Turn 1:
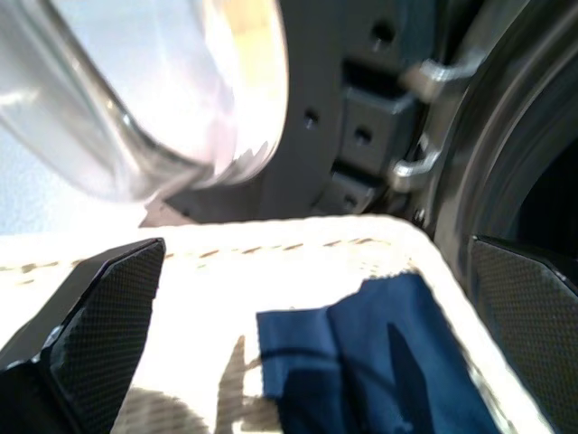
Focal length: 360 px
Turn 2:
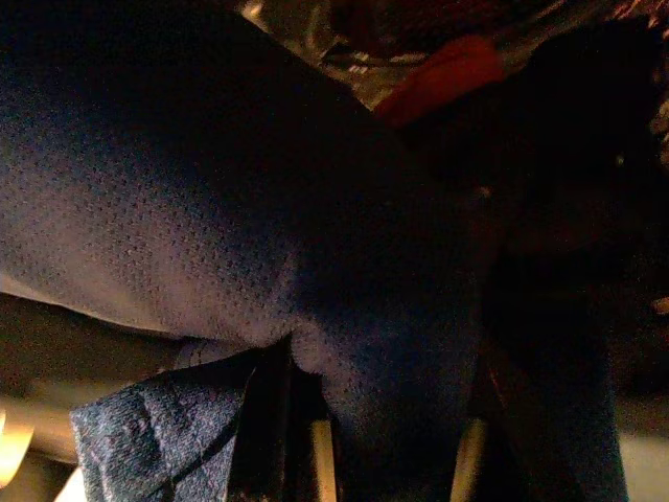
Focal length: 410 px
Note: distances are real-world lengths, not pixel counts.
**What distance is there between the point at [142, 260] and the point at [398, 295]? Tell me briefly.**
Around 5.3 cm, point to point.

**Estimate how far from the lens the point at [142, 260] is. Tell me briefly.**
Close to 8.5 cm.

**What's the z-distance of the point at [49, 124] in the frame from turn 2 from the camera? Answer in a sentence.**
I'd say 8.4 cm.

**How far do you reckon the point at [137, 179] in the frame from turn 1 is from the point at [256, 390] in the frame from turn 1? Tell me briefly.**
Straight line: 15.0 cm.

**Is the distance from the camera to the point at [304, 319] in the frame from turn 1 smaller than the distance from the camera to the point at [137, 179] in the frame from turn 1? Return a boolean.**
False

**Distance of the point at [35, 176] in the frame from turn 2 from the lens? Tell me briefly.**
Looks like 8.4 cm.

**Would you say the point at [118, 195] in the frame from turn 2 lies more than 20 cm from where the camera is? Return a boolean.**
False

